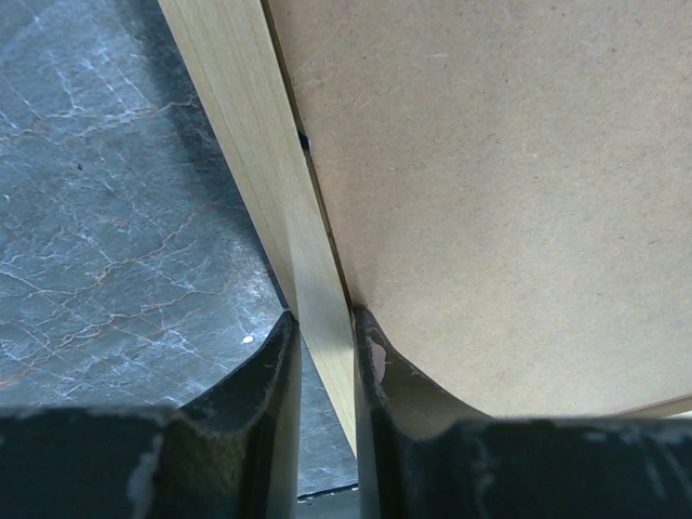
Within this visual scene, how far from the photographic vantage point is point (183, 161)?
107 mm

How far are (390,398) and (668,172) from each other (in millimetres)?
109

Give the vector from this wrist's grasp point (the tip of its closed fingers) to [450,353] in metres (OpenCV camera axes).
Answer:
(0.045, 0.016, 0.029)

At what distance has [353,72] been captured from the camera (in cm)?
9.5

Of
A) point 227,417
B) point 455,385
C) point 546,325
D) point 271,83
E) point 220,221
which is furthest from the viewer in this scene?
point 455,385

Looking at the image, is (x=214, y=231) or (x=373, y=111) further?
(x=214, y=231)

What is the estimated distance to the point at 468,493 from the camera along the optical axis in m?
0.030

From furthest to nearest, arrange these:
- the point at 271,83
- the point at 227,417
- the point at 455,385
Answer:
1. the point at 455,385
2. the point at 271,83
3. the point at 227,417

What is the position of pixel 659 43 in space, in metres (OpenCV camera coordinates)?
(0.069, -0.048, 0.104)

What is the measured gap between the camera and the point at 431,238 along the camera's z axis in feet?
0.435

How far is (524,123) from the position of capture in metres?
0.111

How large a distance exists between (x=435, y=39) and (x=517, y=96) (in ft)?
0.083

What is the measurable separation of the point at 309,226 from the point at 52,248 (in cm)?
6.6

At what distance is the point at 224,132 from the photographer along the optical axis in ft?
0.317

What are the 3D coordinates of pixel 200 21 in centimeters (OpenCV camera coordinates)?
(-2.5, -4.2, 8.1)

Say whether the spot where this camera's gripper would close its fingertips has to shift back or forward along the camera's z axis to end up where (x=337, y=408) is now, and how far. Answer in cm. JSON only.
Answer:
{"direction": "forward", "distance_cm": 4.3}

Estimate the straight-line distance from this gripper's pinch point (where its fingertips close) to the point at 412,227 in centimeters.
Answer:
4.2

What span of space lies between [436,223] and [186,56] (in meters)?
0.075

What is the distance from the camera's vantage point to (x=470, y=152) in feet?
0.375

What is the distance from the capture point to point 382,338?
4.50 inches

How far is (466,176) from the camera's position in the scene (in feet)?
0.391

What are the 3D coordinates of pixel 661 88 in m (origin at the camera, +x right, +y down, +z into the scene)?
(0.075, -0.041, 0.112)

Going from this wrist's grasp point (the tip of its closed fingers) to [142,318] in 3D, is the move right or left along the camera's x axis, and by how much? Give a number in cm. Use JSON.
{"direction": "left", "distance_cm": 5.7}

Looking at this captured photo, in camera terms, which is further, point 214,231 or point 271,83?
point 214,231

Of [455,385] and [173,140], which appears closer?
[173,140]
